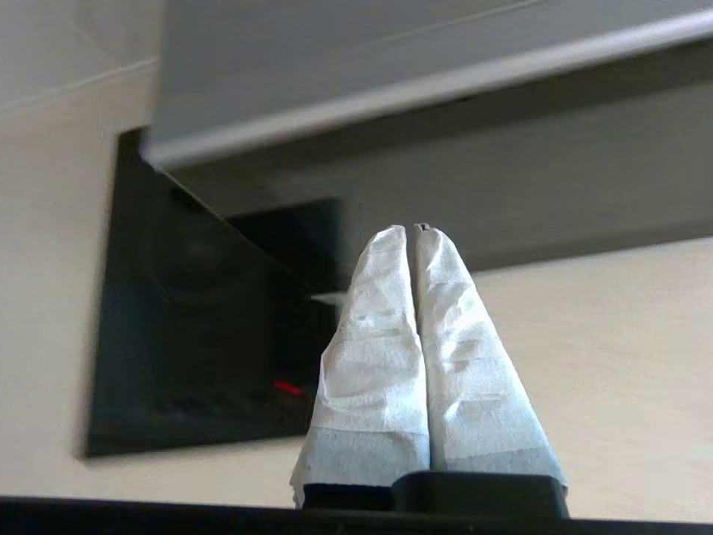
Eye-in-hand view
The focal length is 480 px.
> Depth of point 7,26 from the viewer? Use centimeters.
Maybe 60.2 cm.
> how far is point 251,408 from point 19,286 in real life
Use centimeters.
Estimated: 37.7 cm.
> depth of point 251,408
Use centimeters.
Maybe 45.0 cm.
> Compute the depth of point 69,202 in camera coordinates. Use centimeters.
It's roughly 61.3 cm from the lens.
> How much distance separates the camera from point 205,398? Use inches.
Maybe 18.5 in.
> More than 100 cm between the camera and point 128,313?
No
